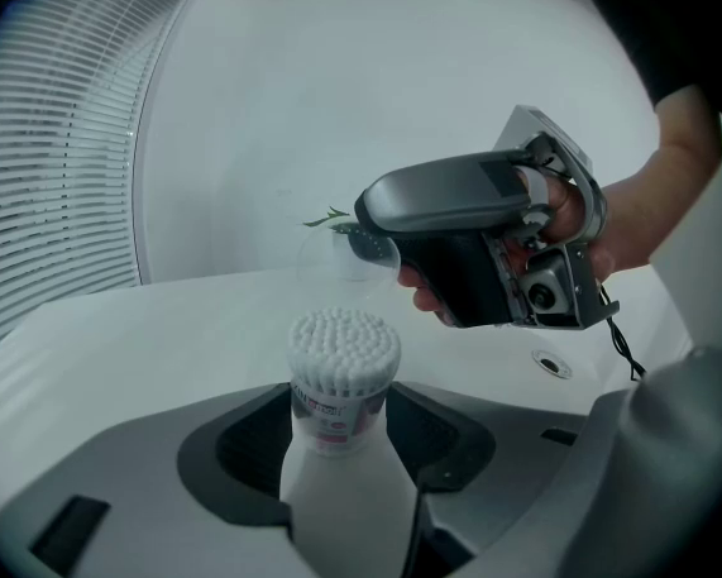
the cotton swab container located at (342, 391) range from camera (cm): 7.1
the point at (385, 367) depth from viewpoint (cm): 7.6
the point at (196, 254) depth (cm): 53.1
